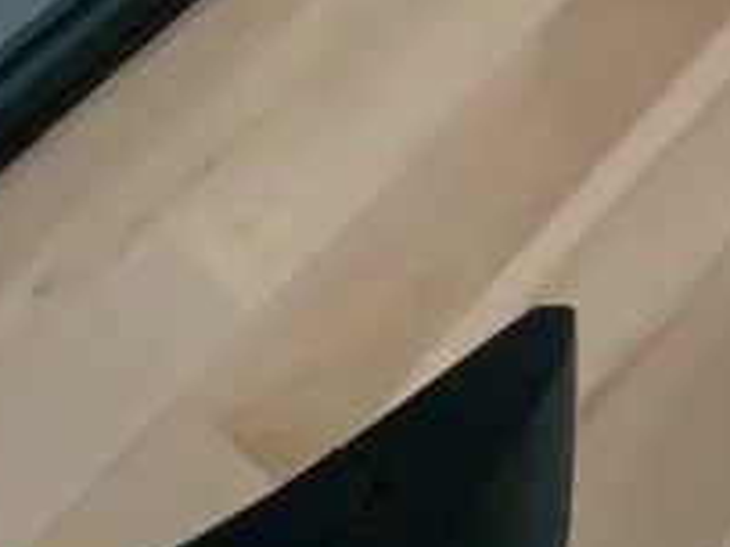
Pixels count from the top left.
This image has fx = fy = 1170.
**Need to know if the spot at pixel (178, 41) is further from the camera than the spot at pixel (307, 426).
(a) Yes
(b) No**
(a) Yes

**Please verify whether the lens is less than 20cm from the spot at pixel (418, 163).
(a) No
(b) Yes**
(a) No

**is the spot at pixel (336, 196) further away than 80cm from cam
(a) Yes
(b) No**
(b) No

